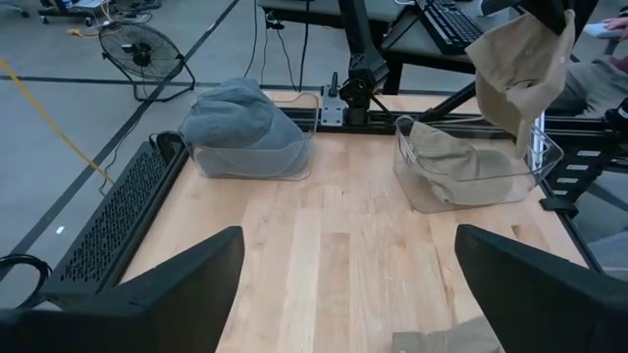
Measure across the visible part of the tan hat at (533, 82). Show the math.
Physical size ~ 13.2 cm
Opposite edges: (477, 95), (565, 76)
Size in pixels = sqrt((565 - 477)**2 + (95 - 76)**2) = 90 px
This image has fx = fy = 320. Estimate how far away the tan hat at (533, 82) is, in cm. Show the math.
Depth = focal length * physical size / size in pixels = 320 * 13.2 / 90 = 46.9 cm
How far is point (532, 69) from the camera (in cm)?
46.6
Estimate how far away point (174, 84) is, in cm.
265.5
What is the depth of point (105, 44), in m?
2.263
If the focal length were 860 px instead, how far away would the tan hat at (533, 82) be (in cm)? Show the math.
Depth = focal length * physical size / size in pixels = 860 * 13.2 / 90 = 126.1 cm
